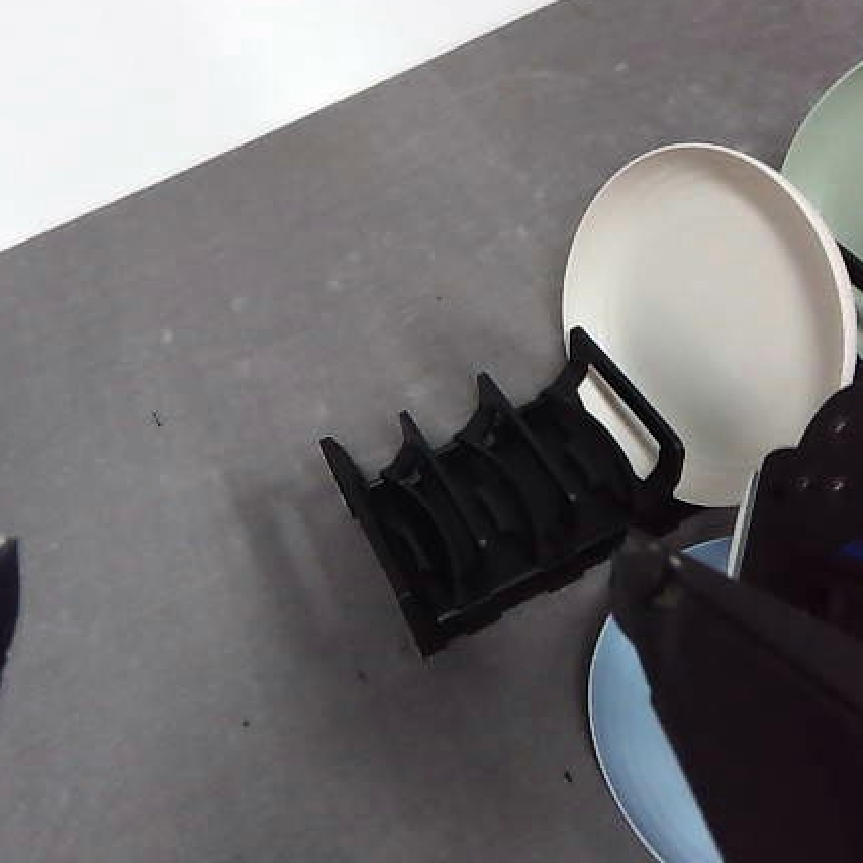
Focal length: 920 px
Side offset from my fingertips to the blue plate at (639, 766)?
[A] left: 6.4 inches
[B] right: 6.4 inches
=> B
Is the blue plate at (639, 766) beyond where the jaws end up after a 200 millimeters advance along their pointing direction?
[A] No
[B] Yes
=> B
